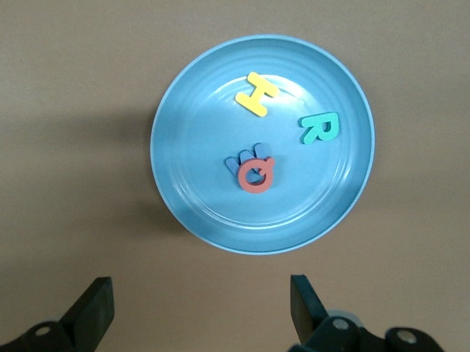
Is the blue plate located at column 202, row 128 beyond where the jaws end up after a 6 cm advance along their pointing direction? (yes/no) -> Yes.
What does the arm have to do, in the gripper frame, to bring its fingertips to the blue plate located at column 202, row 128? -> 0.6 cm to the left, 8.5 cm up, 12.6 cm forward.
